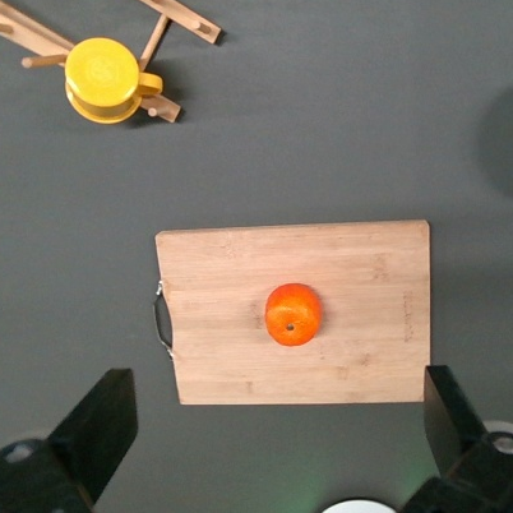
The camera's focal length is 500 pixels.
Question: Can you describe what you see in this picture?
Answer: I see a small orange fruit on a wooden cutting board with a metal handle, on a dark grey surface, with a yellow mug on a wooden peg rack at the top left, part of a white round object at the bottom edge, and my black gripper fingers at the lower corners.

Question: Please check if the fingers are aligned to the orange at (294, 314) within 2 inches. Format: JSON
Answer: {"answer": false}

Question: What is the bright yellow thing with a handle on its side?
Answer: It is a mug.

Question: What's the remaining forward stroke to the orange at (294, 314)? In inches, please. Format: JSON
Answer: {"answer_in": 15.2}

